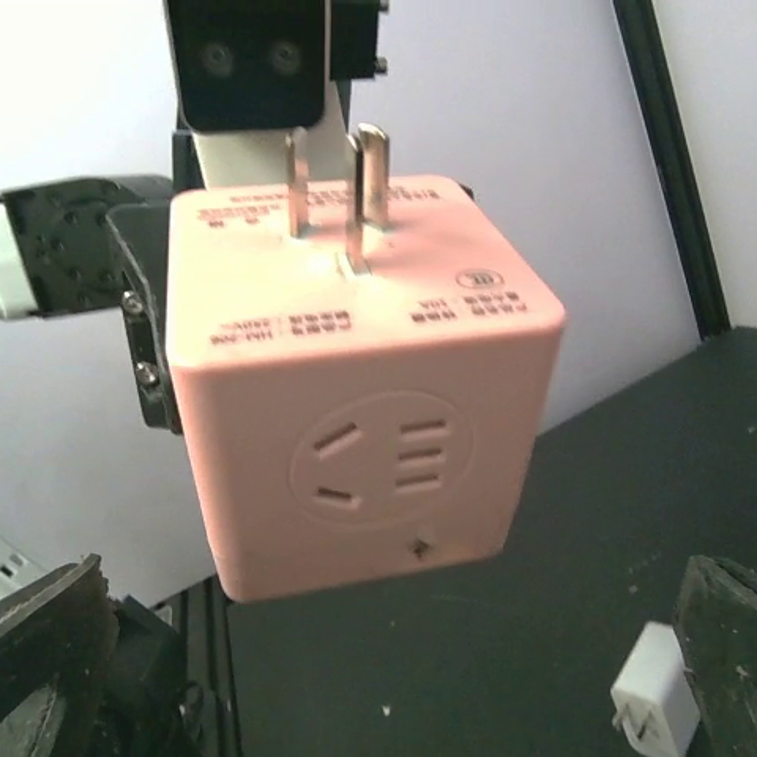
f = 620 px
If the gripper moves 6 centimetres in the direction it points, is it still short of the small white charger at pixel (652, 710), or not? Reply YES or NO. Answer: YES.
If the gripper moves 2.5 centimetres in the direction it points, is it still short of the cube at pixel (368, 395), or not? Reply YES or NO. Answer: NO.
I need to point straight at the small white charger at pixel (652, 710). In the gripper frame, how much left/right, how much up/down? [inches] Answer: 5.4 right, 8.6 down
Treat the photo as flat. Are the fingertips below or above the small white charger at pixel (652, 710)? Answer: Above.
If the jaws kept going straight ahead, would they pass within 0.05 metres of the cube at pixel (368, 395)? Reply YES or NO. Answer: YES.
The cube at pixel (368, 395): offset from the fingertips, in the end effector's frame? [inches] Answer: 0.2 left, 1.2 up, 0.4 forward
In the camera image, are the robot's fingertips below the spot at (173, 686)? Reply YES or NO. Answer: NO.
